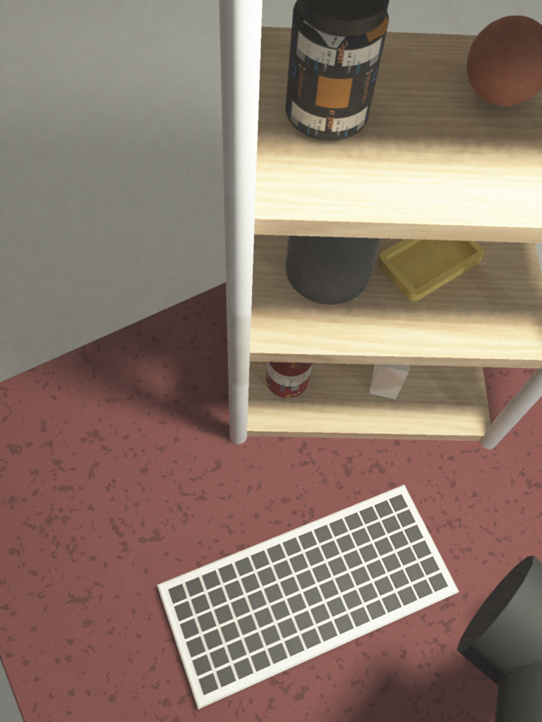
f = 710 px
From where this photo was taken, how far away is the ball seen at [507, 60]?
A) 50.3 centimetres B) 12.6 centimetres C) 25.2 centimetres
=> A
Estimate the distance from the camera to the tray seen at [428, 264].
A) 122.9 centimetres B) 24.7 centimetres C) 42.1 centimetres D) 72.0 centimetres
=> D
How far does the camera sit from the keyboard seen at [303, 594]?
A) 76.5 centimetres B) 37.6 centimetres C) 18.5 centimetres
=> A
From the camera's viewpoint, is point [524, 374] closer in than point [528, 93]?
A) Yes B) No
=> B
